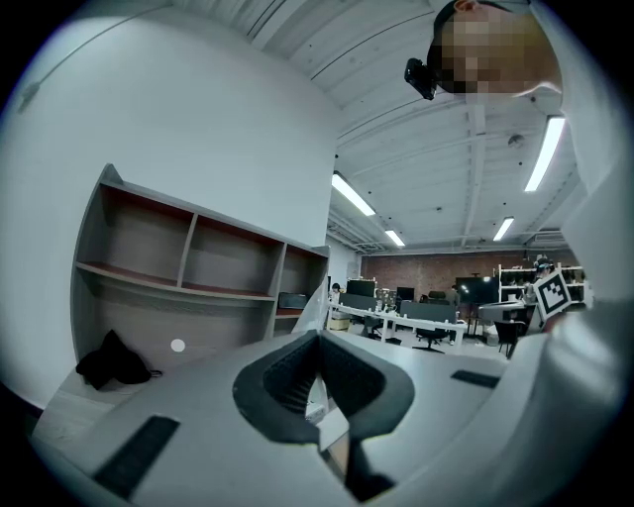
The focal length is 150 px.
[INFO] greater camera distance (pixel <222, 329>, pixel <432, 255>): pixel <432, 255>
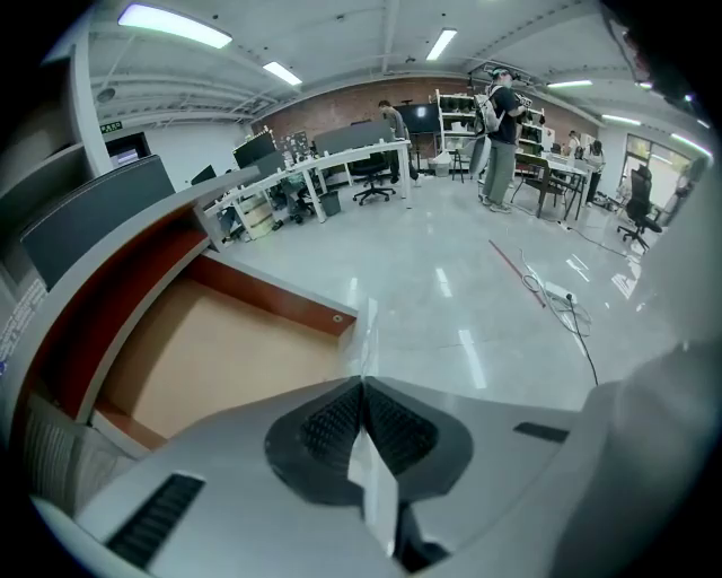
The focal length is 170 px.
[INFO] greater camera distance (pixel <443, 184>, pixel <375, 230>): pixel <443, 184>
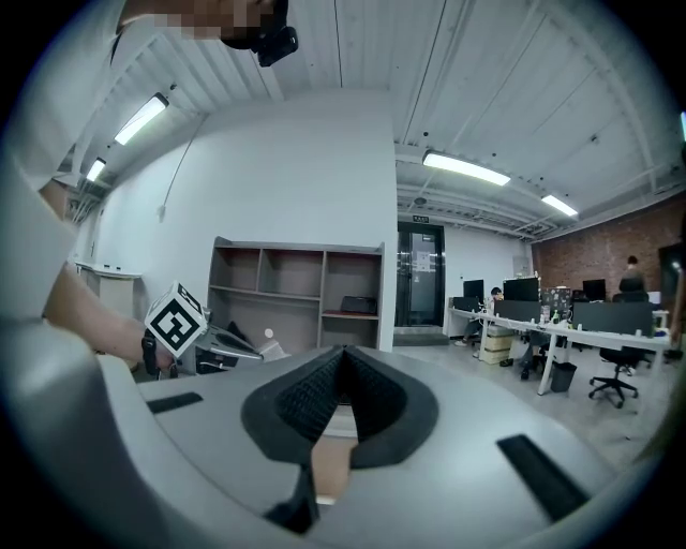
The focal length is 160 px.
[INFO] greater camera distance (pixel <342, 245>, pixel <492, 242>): pixel <492, 242>
